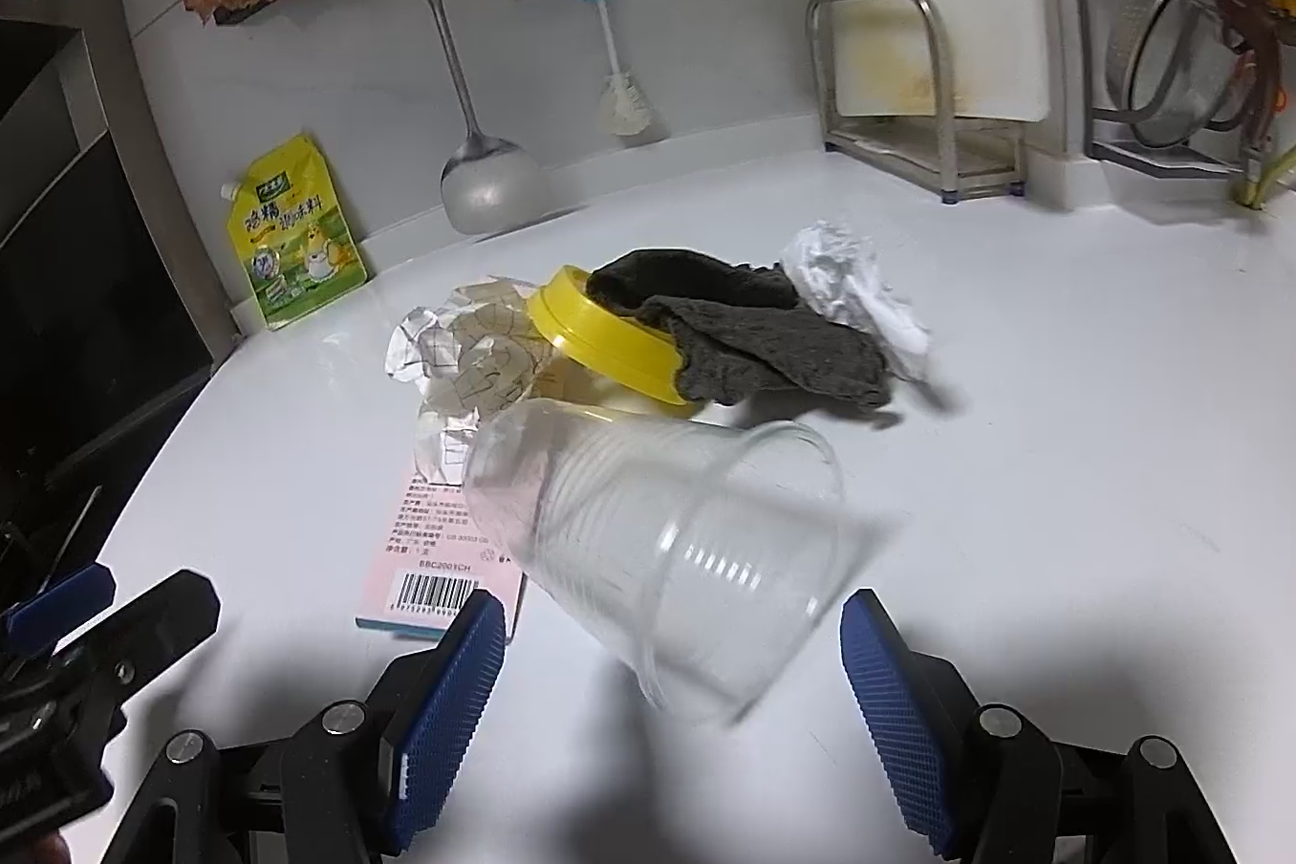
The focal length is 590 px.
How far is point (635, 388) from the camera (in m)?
0.21
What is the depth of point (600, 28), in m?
0.43
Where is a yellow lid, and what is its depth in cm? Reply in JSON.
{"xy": [594, 339], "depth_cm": 19.9}
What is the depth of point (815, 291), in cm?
21.7
